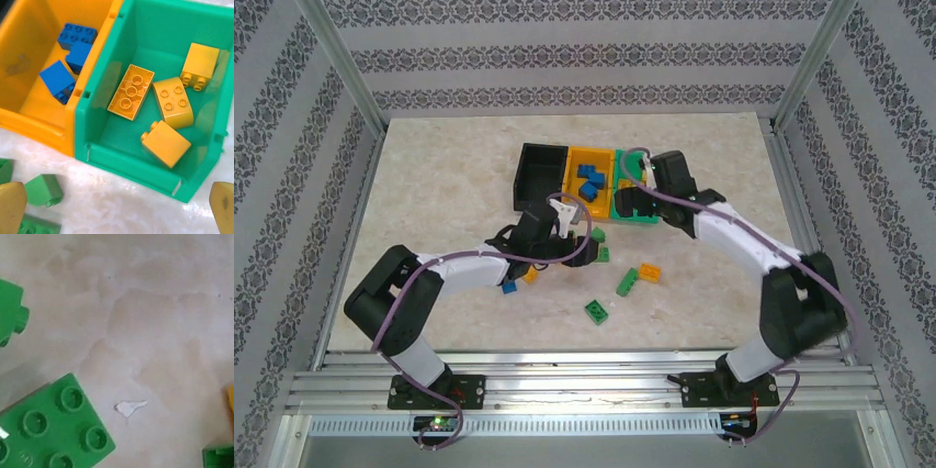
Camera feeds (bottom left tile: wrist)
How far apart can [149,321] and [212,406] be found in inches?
1.96

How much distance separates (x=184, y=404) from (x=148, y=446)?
2.9 cm

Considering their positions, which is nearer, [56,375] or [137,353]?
[56,375]

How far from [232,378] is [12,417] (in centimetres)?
12.5

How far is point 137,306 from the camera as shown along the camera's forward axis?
0.220 metres

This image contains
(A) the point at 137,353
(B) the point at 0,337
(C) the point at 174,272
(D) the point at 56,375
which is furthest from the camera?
(C) the point at 174,272

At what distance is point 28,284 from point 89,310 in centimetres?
2.9

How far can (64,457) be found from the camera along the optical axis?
0.156 m

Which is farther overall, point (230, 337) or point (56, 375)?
point (230, 337)

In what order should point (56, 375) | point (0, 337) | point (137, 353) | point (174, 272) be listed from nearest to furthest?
point (0, 337), point (56, 375), point (137, 353), point (174, 272)

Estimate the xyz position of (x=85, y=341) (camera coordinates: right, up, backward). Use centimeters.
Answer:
(-1.3, 0.4, -19.9)

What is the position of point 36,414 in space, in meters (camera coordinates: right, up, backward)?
(-0.026, -0.020, -0.155)

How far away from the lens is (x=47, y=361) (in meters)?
0.187

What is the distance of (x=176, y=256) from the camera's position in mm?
244

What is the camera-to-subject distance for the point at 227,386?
0.773 ft

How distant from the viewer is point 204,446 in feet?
0.712

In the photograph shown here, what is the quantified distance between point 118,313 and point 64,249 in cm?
3.7

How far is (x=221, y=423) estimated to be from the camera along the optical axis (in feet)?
0.742

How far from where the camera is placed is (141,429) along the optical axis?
201 millimetres

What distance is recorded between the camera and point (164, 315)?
0.227m

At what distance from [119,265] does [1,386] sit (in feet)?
0.273

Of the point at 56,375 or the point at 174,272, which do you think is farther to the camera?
the point at 174,272

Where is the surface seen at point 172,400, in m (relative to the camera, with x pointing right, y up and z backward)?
(0.025, -0.022, -0.215)
